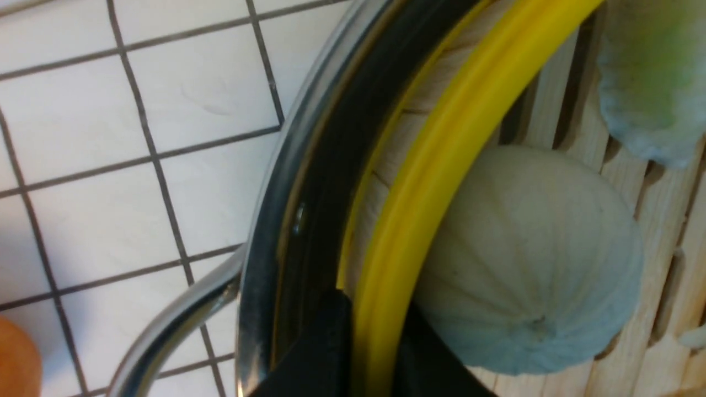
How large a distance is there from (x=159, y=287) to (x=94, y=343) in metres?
0.029

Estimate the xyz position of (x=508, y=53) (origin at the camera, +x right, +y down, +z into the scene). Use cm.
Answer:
(2.1, -2.1, 7.0)

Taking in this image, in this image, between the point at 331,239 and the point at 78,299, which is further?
the point at 78,299

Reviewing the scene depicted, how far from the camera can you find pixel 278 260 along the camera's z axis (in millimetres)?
115

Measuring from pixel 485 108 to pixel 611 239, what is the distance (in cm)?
4.5

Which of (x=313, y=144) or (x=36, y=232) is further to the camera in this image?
(x=36, y=232)

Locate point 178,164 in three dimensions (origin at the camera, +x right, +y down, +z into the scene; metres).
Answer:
(-0.059, -0.014, 0.167)

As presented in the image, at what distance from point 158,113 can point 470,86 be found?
126 mm

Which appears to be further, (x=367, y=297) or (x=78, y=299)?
(x=78, y=299)

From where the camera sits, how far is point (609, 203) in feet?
0.322

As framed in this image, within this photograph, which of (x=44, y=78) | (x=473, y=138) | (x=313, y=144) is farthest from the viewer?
(x=44, y=78)

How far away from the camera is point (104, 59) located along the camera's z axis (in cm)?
16.4

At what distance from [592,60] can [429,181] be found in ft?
0.212

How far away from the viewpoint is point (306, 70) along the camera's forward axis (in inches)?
6.64

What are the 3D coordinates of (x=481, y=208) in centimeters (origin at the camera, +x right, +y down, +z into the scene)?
(2.4, 0.1, 9.3)

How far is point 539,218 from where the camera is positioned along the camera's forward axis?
0.307 ft

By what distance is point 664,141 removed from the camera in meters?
0.117

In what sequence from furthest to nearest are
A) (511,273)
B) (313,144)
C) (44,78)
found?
(44,78), (313,144), (511,273)

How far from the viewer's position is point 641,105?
11.3 centimetres

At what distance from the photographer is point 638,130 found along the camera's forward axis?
11.7cm

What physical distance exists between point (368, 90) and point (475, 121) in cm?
4.3

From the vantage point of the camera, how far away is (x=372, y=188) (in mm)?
109
